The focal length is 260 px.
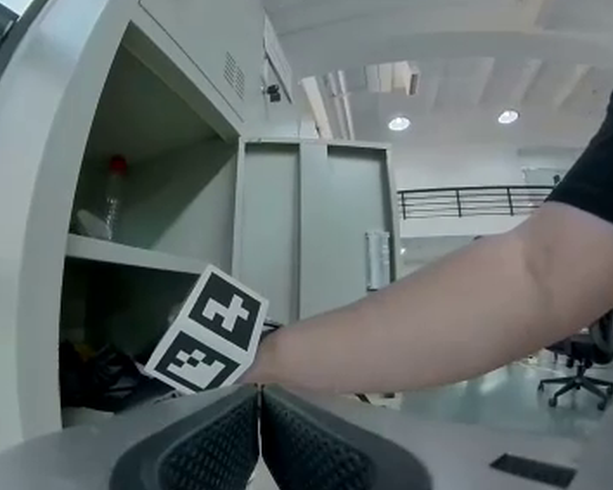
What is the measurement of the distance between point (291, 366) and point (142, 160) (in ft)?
1.643

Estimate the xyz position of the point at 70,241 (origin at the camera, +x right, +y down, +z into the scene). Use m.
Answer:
(-0.201, -0.005, 0.168)

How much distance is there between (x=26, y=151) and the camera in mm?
112

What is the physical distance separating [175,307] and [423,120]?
663.7 cm

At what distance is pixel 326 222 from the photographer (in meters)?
0.402

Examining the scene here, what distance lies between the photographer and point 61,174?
12.4cm

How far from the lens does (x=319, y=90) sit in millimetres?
4611

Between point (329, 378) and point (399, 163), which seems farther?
point (399, 163)

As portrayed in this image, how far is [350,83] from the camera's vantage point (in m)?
4.892

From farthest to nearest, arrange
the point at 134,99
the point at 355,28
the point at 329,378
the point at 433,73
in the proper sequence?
1. the point at 433,73
2. the point at 355,28
3. the point at 134,99
4. the point at 329,378

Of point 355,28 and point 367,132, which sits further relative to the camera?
point 367,132

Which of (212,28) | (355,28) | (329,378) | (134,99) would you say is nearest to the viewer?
(329,378)

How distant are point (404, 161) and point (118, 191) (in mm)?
6897

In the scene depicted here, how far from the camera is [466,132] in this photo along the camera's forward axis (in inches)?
217.52

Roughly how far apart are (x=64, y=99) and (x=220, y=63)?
0.936 ft

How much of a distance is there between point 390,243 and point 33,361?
0.437m

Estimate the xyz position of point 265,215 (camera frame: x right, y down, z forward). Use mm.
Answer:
(-61, -46, 396)

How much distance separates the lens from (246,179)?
0.405 m

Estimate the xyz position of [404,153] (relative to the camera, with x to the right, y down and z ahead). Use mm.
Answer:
(2476, -2271, 6397)

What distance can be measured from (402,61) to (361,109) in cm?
433.0

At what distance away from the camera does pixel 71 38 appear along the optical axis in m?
0.135

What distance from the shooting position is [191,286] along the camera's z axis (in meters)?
0.394

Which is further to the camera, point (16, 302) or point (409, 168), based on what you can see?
point (409, 168)
